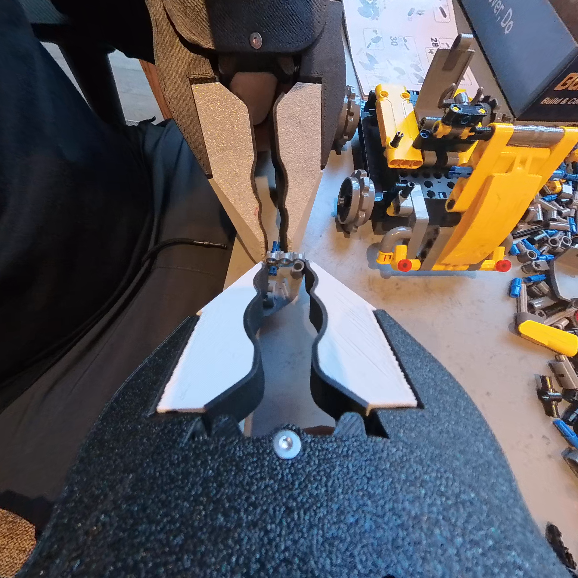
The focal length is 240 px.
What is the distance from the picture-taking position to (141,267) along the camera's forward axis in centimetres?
25.3

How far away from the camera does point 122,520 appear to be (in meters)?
0.041

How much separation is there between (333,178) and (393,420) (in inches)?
7.33

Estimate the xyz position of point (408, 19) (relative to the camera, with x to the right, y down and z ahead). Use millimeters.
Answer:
(130, -294, 264)

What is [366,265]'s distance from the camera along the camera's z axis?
17.6cm

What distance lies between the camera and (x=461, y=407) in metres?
0.063

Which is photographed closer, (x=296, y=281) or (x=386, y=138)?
(x=296, y=281)

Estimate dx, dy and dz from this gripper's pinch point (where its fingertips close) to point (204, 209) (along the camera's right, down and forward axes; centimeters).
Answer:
(-9.7, -7.8, 12.7)

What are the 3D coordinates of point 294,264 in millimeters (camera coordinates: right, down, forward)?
(3, -14, 141)

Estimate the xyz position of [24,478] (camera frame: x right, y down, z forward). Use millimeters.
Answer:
(-208, 149, 191)

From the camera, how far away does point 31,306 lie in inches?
6.98

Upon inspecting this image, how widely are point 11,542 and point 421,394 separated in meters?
1.115

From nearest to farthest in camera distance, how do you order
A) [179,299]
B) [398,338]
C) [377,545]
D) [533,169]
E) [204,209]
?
[377,545]
[398,338]
[533,169]
[179,299]
[204,209]

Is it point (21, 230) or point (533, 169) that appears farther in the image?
point (21, 230)

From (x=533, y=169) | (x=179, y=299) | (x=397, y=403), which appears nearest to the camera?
(x=397, y=403)

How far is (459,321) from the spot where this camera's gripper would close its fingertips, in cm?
12.4

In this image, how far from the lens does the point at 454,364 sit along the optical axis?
6.18 inches

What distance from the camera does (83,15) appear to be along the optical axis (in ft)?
0.794

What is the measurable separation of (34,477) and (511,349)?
0.367m

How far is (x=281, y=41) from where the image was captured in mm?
112

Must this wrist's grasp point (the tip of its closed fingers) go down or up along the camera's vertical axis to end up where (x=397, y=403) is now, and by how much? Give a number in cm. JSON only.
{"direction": "down", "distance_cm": 4.4}

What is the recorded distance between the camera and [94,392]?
8.22 inches

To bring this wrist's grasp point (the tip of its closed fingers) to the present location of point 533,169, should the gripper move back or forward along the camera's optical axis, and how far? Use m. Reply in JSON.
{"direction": "back", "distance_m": 0.039}

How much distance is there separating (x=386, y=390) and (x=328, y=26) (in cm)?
16.4

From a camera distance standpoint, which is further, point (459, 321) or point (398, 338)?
point (459, 321)

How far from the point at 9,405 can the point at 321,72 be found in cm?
33.0

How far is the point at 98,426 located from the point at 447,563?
75 millimetres
